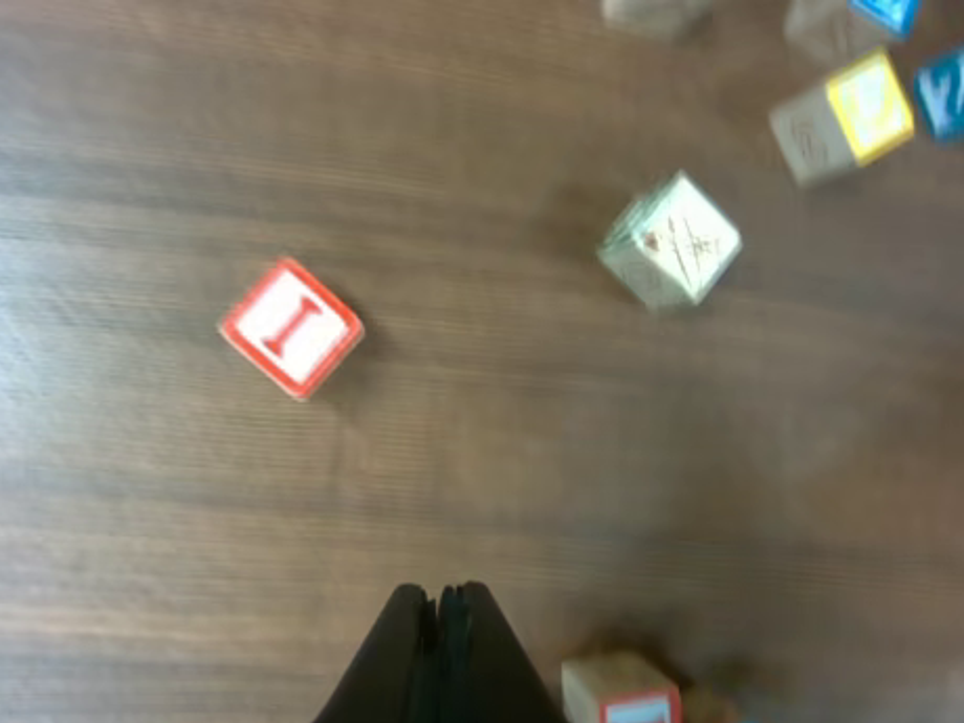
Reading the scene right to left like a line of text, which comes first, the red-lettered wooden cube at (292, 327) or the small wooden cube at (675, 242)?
The small wooden cube.

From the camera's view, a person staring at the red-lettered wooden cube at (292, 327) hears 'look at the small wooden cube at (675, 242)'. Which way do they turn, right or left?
Right.

